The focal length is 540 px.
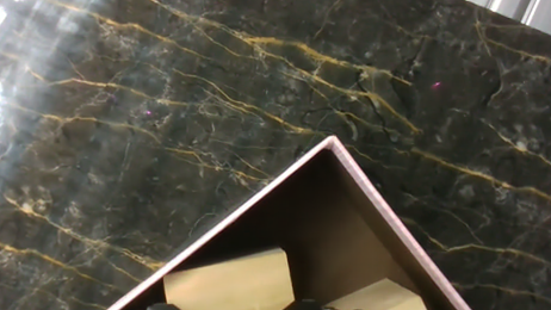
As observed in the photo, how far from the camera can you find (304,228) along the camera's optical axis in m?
0.320

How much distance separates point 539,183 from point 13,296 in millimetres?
319

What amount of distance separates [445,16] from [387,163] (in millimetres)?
98

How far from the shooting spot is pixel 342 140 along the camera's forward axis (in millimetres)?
330

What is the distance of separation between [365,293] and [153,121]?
0.522 feet

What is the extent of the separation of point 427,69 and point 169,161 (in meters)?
0.166

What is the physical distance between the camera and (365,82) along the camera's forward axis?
0.332m

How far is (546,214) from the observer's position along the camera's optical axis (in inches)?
13.13

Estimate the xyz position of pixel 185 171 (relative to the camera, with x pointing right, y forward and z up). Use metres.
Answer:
(-0.054, 0.320, -0.010)

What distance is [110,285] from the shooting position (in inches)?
12.28

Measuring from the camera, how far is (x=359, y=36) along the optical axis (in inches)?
13.17

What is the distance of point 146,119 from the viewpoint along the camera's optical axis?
0.321 meters

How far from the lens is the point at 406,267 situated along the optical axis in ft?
1.026

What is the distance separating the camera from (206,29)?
1.076ft

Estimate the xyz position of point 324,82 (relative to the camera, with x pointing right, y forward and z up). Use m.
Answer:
(0.030, 0.331, 0.044)

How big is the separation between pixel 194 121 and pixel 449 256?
17.2cm

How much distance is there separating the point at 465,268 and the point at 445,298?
0.276ft

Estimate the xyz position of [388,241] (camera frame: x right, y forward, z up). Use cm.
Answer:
(6.5, 31.4, -5.0)
